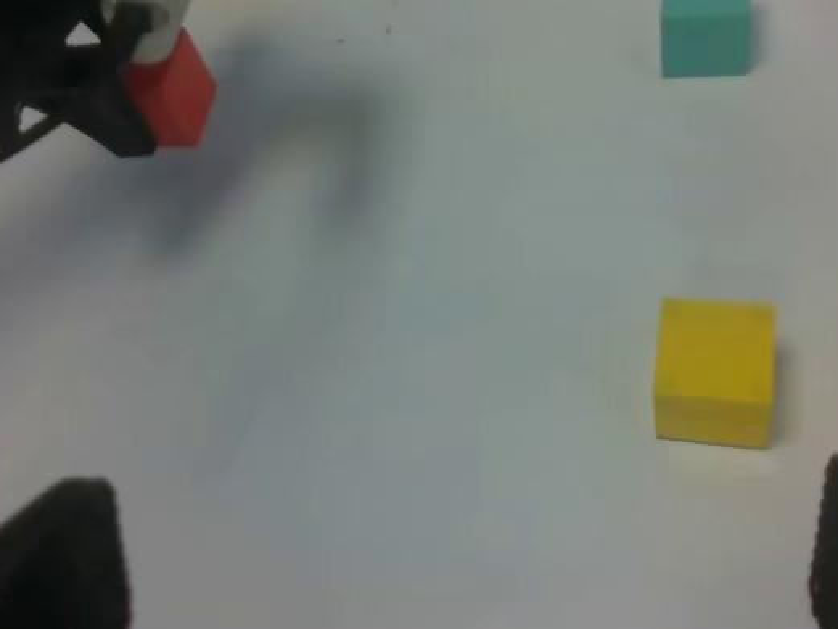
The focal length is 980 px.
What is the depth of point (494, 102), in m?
0.505
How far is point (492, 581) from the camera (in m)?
0.358
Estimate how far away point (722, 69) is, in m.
0.477
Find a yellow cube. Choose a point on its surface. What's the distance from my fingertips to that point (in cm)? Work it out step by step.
Where the fingertips would meet: at (448, 512), depth: about 12.0 cm
Yellow cube: at (716, 351), depth: about 35.5 cm
Ahead = object depth - fingertip depth = 35.5 - 12.0 = 23.5 cm
Right of the fingertips: about 10.2 cm
Down from the fingertips: about 0.0 cm
Total distance = sqrt(ahead^2 + right^2 + down^2) = sqrt(23.5^2 + 10.2^2 + 0.0^2) = 25.6 cm
